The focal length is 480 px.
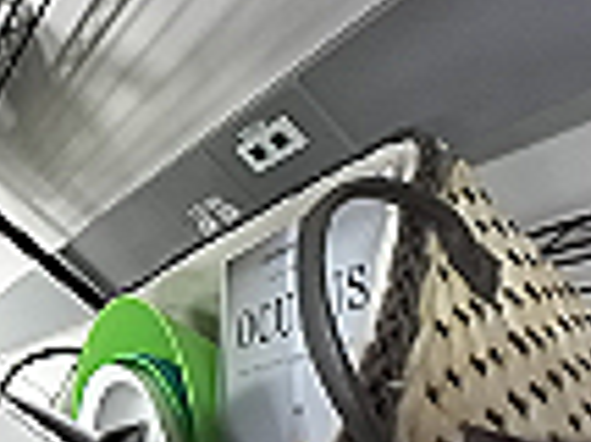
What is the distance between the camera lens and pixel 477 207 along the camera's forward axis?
271 millimetres

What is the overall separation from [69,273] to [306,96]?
1.788ft

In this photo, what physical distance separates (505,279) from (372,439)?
144 mm

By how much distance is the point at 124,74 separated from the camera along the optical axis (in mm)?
495

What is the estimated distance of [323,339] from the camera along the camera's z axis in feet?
0.532

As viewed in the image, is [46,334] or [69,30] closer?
[69,30]

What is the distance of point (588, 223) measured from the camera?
43.4cm

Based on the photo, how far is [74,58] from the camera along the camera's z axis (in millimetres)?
502

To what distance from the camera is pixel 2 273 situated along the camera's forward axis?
93.7cm

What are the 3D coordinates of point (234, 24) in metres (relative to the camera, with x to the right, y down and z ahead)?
(-0.053, -0.170, 0.413)

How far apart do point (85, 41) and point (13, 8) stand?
0.080 metres

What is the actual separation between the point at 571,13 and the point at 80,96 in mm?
478

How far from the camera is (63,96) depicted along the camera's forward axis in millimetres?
549

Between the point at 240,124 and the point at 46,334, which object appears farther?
the point at 46,334

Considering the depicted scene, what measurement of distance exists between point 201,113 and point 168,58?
2.54 inches

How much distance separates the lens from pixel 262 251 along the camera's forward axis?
0.350 meters

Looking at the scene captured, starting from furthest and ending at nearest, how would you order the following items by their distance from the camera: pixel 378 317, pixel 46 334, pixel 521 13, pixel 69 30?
pixel 46 334 → pixel 69 30 → pixel 521 13 → pixel 378 317

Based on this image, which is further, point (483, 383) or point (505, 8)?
point (505, 8)

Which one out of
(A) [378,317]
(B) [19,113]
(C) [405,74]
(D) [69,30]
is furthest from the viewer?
(B) [19,113]

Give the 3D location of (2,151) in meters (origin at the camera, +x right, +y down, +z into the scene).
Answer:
(-0.440, -0.104, 0.669)

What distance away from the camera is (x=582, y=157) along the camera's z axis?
0.405 meters

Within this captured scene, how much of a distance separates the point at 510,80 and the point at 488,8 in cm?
5.1

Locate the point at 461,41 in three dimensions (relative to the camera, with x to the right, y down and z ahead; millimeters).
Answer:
(103, -114, 322)
